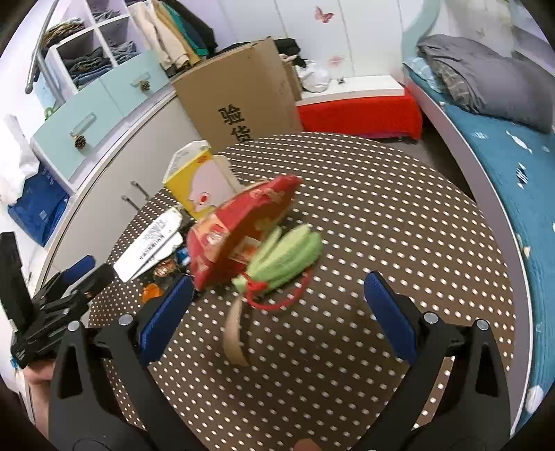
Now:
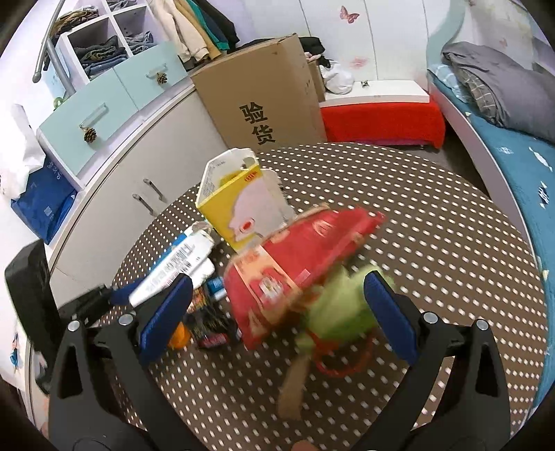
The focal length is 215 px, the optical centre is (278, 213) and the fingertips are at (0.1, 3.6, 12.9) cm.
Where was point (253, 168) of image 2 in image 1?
[204, 153]
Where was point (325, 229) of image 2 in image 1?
[258, 195]
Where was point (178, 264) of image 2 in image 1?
[154, 235]
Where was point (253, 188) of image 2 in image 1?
[206, 169]
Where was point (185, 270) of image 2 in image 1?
[159, 241]
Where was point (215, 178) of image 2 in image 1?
[180, 164]
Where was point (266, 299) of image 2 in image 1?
[211, 247]
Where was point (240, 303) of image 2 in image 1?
[194, 254]
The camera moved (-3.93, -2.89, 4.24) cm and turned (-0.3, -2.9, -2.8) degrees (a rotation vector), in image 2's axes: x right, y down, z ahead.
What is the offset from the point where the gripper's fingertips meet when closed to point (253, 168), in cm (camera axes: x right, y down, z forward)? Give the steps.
In image 1: (204, 153)
Lens distortion: too large to triangulate
Estimated depth ≈ 14.8 cm
Right of the camera = (x - centre x) × depth / focal length = (253 - 278) × 14.8 / 215 = -1.7 cm
Down from the camera = (y - centre y) × depth / focal length = (168 - 213) × 14.8 / 215 = -3.1 cm
Offset = (right, down, depth) - fingertips = (-1.7, -3.1, 14.8) - (0.1, 3.6, 12.9) = (-1.8, -6.7, 1.9) cm
Would closing now pinch that exact spot? no
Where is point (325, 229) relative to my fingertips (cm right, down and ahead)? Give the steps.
In image 1: (258, 195)
Lens distortion: small
With the camera's turn undone = (258, 195) rotated by (0.3, 2.9, 2.8) degrees = (270, 193)
Disparity in x = 270 - 325 = -55 px
Pixels from centre = 270 - 278 = -8 px
Depth = (focal length × move right - pixels from centre × move ahead) / disparity = (215 × (-3.93) - (-8) × 4.24) / (-55) = (-844.95 - (-33.92)) / (-55) = -811.03 / (-55) = 14.7 cm
Right of the camera = (x - centre x) × depth / focal length = (325 - 278) × 14.7 / 215 = 3.2 cm
Down from the camera = (y - centre y) × depth / focal length = (229 - 213) × 14.7 / 215 = 1.1 cm
Offset = (right, down, depth) - fingertips = (3.2, 1.1, 14.7) - (0.1, 3.6, 12.9) = (3.1, -2.5, 1.8) cm
Would closing now pinch that exact spot? no
